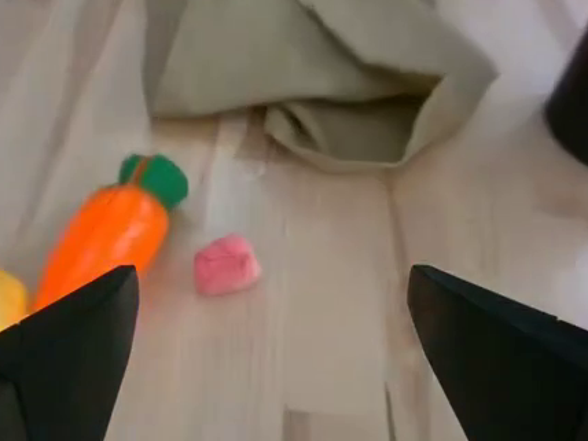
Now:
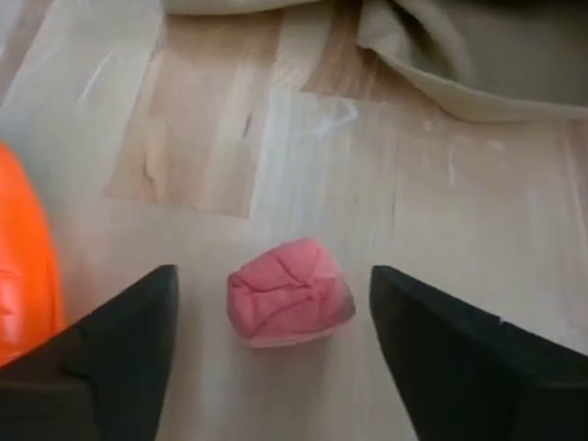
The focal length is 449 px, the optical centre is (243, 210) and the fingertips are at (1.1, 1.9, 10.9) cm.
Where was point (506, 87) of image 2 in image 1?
[343, 153]
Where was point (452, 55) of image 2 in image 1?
[315, 137]
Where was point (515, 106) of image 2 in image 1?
[346, 164]
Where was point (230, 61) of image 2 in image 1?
[191, 143]
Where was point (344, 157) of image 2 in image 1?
[258, 195]
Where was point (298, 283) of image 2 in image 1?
[230, 255]
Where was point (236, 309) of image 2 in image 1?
[199, 271]
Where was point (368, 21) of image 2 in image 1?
[270, 119]
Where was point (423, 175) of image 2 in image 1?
[303, 203]
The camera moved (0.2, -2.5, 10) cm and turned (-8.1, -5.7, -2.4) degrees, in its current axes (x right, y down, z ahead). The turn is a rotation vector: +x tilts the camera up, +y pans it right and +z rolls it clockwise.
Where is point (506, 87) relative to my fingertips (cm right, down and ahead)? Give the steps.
In image 1: (343, 153)
Lens distortion: small
Without the rotation = (343, 153) rotated by (8.1, 5.7, 2.4) degrees = (399, 90)
Disparity in x = 399 - 506 = -107 px
Pixels from centre = 399 - 243 = 156 px
Depth = (focal length * move right - pixels from centre * move ahead) / disparity = (449 * 0.2 - 156 * 10) / (-107) = (89.8 - 1560) / (-107) = -1470.2 / (-107) = 13.7 cm
Right of the camera = (x - centre x) * depth / focal length = (506 - 243) * 13.7 / 449 = 8.0 cm
Down from the camera = (y - centre y) * depth / focal length = (87 - 210) * 13.7 / 449 = -3.8 cm
From the fingertips = (right, down, depth) - fingertips = (8.0, -3.8, 13.7) - (1.1, 1.9, 10.9) = (6.9, -5.7, 2.8) cm
Between the fingers? no
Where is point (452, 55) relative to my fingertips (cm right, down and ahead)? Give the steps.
In image 1: (315, 137)
Lens distortion: small
Without the rotation = (315, 137) rotated by (8.1, 5.7, 2.4) degrees = (370, 72)
Disparity in x = 370 - 452 = -82 px
Pixels from centre = 370 - 243 = 127 px
Depth = (focal length * move right - pixels from centre * move ahead) / disparity = (449 * 0.2 - 127 * 10) / (-82) = (89.8 - 1270) / (-82) = -1180.2 / (-82) = 14.4 cm
Right of the camera = (x - centre x) * depth / focal length = (452 - 243) * 14.4 / 449 = 6.7 cm
Down from the camera = (y - centre y) * depth / focal length = (55 - 210) * 14.4 / 449 = -5.0 cm
From the fingertips = (right, down, depth) - fingertips = (6.7, -5.0, 14.4) - (1.1, 1.9, 10.9) = (5.6, -6.9, 3.5) cm
Between the fingers? no
